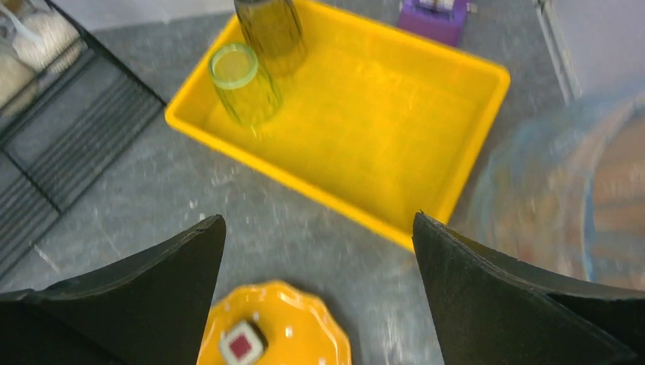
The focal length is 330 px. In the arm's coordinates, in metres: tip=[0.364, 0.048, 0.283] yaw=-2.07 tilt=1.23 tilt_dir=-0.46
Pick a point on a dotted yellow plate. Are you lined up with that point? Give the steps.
Dotted yellow plate: pixel (290, 315)
Spot straight below the gripper: (346, 270)
Offset right in the picture ≈ -0.067 m
Offset up in the picture ≈ -0.051 m
Picture right, in the arm's axes = (cos(yaw), sin(yaw)) = (cos(-2.07), sin(-2.07)) = (-0.479, -0.878)
Picture up, in the arm's axes = (-sin(yaw), cos(yaw)) = (0.878, -0.479)
Move = offset right * picture right + offset up * picture up = -0.067 * (-0.479, -0.878) + (-0.051) * (0.878, -0.479) = (-0.013, 0.083) m
Target = tip + move = (0.364, 0.048) + (-0.013, 0.083) = (0.351, 0.131) m
Length of the move = sqrt((-0.013)^2 + 0.083^2) = 0.084 m
Lined up (within 0.02 m)? 0.084 >= 0.02, so no
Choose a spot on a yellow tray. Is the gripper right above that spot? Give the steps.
Yellow tray: pixel (370, 141)
Spot straight below the gripper: (346, 270)
Offset right in the picture ≈ 0.039 m
Offset up in the picture ≈ 0.168 m
Picture right, in the arm's axes = (cos(yaw), sin(yaw)) = (cos(-2.07), sin(-2.07)) = (-0.479, -0.878)
Picture up, in the arm's axes = (-sin(yaw), cos(yaw)) = (0.878, -0.479)
Move = offset right * picture right + offset up * picture up = 0.039 * (-0.479, -0.878) + 0.168 * (0.878, -0.479) = (0.129, -0.115) m
Target = tip + move = (0.364, 0.048) + (0.129, -0.115) = (0.493, -0.067) m
Length of the move = sqrt(0.129^2 + (-0.115)^2) = 0.173 m
Lined up (within 0.02 m)? 0.173 >= 0.02, so no
